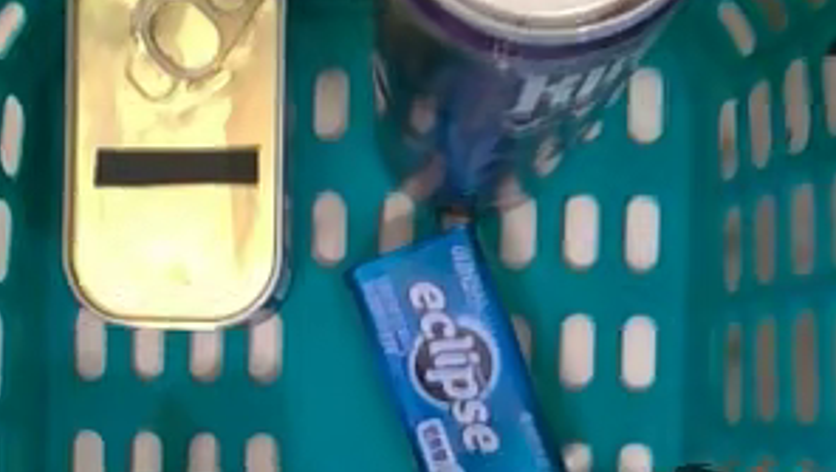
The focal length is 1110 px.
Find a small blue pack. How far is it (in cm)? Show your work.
Pixel: (453, 363)
Endpoints: (393, 401), (520, 351)
Size in pixels = sqrt((520 - 393)**2 + (401 - 351)**2) = 136 px
Actual size ~ 3.7 cm
Depth = focal length * actual size / size in pixels = 1110 * 3.7 / 136 = 30.2 cm
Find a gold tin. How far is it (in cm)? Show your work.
Pixel: (176, 18)
Endpoints: (69, 130), (281, 130)
Size in pixels = 281 - 69 = 212 px
Actual size ~ 5.4 cm
Depth = focal length * actual size / size in pixels = 1110 * 5.4 / 212 = 28.3 cm
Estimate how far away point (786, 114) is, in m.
0.265
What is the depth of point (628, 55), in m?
0.185
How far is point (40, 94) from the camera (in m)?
0.317
